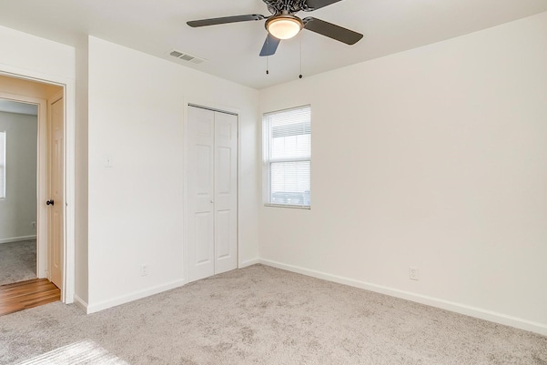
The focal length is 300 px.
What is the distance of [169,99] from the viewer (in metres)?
3.35

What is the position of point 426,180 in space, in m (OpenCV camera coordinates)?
(1.48, -0.02, 2.96)

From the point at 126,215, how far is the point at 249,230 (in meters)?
1.79

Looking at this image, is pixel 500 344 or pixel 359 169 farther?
pixel 359 169

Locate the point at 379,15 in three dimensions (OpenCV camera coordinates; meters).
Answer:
(0.83, -1.31, 2.38)

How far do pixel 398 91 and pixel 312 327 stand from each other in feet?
7.90

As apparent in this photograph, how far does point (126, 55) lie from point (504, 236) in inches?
151

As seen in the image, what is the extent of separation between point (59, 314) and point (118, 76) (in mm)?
2270

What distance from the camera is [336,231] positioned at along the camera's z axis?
361 cm

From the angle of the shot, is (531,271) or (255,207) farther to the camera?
(255,207)

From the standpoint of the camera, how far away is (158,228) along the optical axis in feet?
10.7

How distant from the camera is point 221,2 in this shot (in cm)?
217

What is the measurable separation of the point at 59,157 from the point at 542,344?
4.67m

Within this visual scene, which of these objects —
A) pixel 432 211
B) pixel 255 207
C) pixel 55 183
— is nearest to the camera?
pixel 432 211

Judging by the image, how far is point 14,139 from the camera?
5.56 meters

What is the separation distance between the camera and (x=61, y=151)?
10.5ft

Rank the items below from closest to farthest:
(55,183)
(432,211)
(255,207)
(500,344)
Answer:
(500,344) → (432,211) → (55,183) → (255,207)

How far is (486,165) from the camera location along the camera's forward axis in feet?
8.68

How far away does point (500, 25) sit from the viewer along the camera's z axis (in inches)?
101

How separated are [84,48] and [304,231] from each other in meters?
3.08

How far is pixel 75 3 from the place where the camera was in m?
2.19

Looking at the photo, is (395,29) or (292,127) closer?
(395,29)

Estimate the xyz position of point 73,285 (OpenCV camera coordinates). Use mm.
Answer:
(-1994, 1024, 2998)
